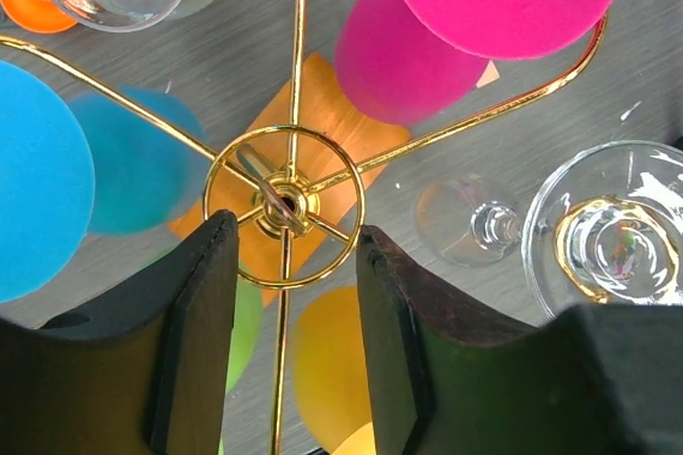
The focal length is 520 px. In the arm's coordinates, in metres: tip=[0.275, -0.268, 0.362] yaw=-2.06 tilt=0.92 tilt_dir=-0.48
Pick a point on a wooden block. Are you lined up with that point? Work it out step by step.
Wooden block: at (366, 137)
Going straight down, the gripper lands at: (305, 207)
Gap right in the image ≈ 0.056 m
Gap up in the image ≈ 0.065 m
Image right, in the arm's axes = (cos(yaw), sin(yaw)) = (cos(-2.06), sin(-2.06)) = (-0.470, -0.883)
Image up, in the arm's axes = (-sin(yaw), cos(yaw)) = (0.883, -0.470)
Move = gap right × image right + gap up × image up = 0.056 × (-0.470, -0.883) + 0.065 × (0.883, -0.470) = (0.031, -0.080) m
Target = tip + move = (0.275, -0.268) + (0.031, -0.080) = (0.306, -0.348) m
Length of the move = √(0.031² + (-0.080)²) = 0.086 m
Lined up (within 0.02 m)? 0.086 ≥ 0.02, so no
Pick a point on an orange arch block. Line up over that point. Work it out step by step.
Orange arch block: at (34, 12)
Going straight down, the gripper lands at: (305, 207)
Gap right in the image ≈ -0.253 m
Gap up in the image ≈ 0.180 m
Image right, in the arm's axes = (cos(yaw), sin(yaw)) = (cos(-2.06), sin(-2.06)) = (-0.470, -0.883)
Image up, in the arm's axes = (-sin(yaw), cos(yaw)) = (0.883, -0.470)
Move = gap right × image right + gap up × image up = -0.253 × (-0.470, -0.883) + 0.180 × (0.883, -0.470) = (0.278, 0.139) m
Target = tip + move = (0.275, -0.268) + (0.278, 0.139) = (0.553, -0.129) m
Length of the move = √(0.278² + 0.139²) = 0.311 m
Already lined up (within 0.02 m)? 0.311 ≥ 0.02, so no
